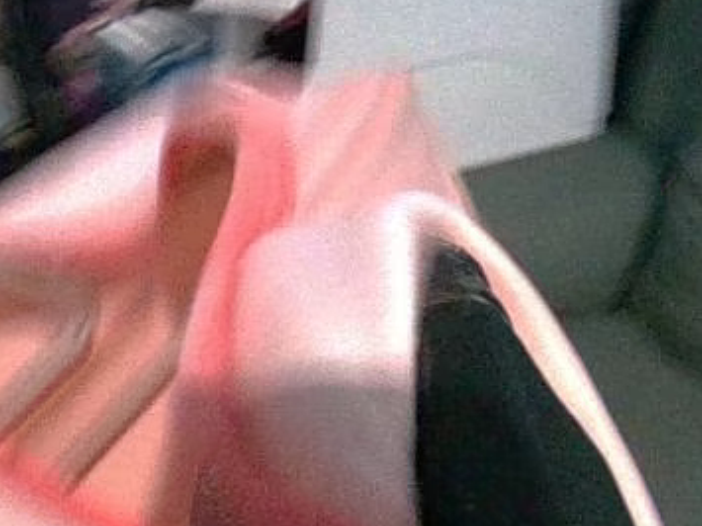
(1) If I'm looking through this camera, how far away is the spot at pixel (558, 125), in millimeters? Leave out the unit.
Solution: 904
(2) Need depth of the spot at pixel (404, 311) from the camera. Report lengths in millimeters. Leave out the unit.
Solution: 72
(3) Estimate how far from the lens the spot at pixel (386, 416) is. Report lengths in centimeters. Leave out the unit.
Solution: 6.7
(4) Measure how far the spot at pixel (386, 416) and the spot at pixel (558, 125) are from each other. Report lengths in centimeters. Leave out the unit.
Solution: 88.4
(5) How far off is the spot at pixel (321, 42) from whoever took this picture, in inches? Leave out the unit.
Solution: 29.8
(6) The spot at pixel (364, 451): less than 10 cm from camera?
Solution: Yep.
